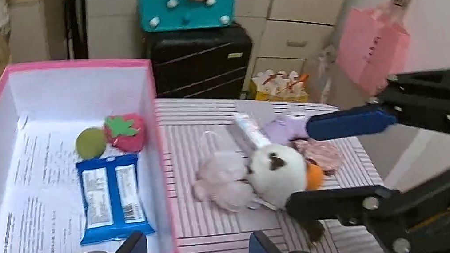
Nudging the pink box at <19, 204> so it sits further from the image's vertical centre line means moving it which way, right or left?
left
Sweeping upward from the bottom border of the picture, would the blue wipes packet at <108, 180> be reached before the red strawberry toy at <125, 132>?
yes
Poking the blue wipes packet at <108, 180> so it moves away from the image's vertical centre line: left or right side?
right
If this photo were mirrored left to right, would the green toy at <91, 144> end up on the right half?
yes
